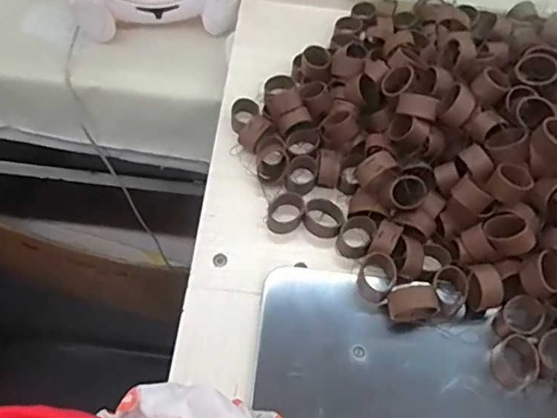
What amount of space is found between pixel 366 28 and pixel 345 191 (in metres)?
0.23

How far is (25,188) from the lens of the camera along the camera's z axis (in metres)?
1.17

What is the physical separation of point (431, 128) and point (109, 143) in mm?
406

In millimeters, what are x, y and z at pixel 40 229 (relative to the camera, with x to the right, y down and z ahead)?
(-487, 41, 1082)

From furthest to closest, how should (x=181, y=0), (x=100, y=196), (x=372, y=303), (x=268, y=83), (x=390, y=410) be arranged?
1. (x=100, y=196)
2. (x=181, y=0)
3. (x=268, y=83)
4. (x=372, y=303)
5. (x=390, y=410)

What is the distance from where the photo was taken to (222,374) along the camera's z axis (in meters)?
0.39

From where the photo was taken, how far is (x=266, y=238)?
469 millimetres

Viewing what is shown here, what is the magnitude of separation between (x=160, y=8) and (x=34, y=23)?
16.7cm

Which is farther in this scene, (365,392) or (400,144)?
(400,144)

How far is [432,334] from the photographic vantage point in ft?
1.38

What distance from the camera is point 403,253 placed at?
436 millimetres

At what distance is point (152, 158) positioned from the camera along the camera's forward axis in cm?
69.7

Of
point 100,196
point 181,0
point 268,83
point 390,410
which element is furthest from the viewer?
point 100,196

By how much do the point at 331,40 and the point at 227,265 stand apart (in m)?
0.30

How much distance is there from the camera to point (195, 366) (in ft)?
1.30

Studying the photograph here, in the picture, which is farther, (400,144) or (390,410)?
(400,144)

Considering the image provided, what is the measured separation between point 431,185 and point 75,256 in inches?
32.96

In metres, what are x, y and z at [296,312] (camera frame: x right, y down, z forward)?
(0.014, 0.081, 0.420)

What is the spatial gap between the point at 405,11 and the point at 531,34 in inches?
6.56

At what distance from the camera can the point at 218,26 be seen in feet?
2.20

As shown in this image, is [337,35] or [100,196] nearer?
[337,35]

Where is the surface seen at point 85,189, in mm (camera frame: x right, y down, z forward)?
(-432, -43, 1185)

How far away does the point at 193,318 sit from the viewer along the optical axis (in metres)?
0.41
